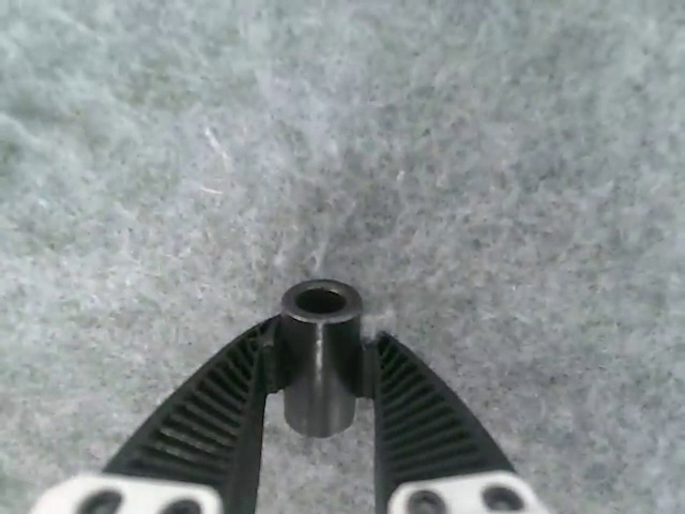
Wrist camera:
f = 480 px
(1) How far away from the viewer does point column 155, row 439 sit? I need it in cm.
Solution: 8.6 centimeters
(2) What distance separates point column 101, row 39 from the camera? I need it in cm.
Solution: 12.4 centimeters
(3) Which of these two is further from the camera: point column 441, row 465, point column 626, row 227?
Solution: point column 626, row 227
